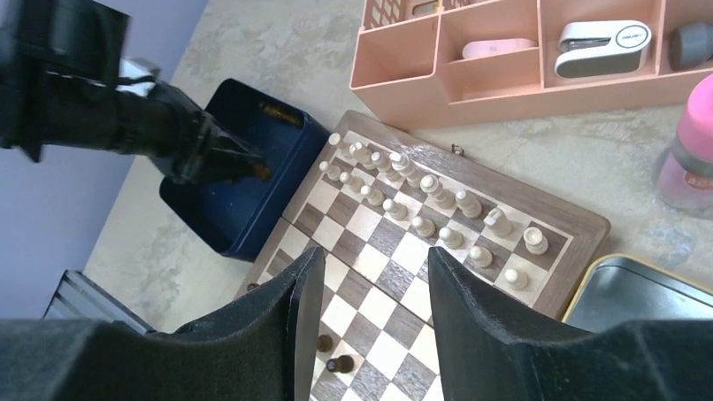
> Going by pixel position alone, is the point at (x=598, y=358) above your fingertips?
no
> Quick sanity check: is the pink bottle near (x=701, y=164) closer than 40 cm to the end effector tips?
yes
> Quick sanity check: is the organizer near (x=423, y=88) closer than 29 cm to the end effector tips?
yes
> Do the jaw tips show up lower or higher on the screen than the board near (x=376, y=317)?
higher
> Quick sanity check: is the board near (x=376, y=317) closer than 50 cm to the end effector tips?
yes
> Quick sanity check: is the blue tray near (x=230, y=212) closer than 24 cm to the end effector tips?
no
